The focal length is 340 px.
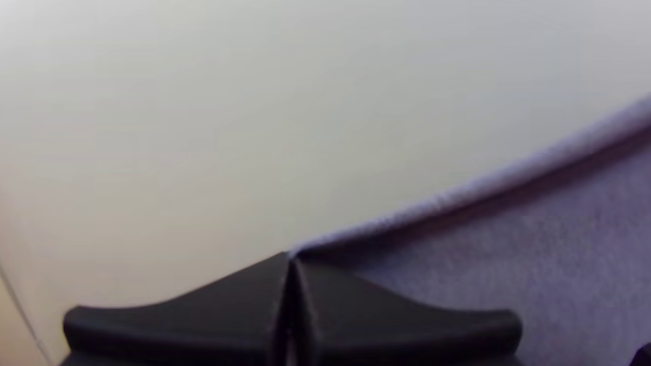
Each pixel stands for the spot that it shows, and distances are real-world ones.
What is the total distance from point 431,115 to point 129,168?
299 millimetres

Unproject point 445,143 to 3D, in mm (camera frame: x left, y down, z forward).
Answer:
(-105, -34, 279)

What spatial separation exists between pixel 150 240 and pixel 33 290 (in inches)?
12.76

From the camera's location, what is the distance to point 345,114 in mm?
279

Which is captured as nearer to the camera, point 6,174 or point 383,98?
point 383,98

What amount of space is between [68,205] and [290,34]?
333 millimetres

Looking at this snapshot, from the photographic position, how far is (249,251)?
0.315 metres

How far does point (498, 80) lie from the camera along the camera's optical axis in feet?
0.860

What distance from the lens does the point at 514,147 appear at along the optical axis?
0.275 metres

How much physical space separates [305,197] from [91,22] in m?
0.300

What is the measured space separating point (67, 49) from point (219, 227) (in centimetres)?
27.4

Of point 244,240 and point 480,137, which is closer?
point 480,137

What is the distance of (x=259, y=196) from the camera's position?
0.301m

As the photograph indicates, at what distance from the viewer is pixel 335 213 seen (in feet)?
0.984

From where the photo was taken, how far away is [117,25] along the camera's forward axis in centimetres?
26.6

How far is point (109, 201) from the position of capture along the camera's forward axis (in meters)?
0.316

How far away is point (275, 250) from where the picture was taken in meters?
0.312

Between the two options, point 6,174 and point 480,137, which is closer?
point 480,137

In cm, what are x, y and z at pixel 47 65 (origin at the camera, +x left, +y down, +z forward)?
(33.0, -14.2, 28.0)

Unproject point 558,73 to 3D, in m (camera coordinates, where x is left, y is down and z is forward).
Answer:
(-0.230, -0.103, 0.254)

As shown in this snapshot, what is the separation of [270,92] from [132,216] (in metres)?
0.203
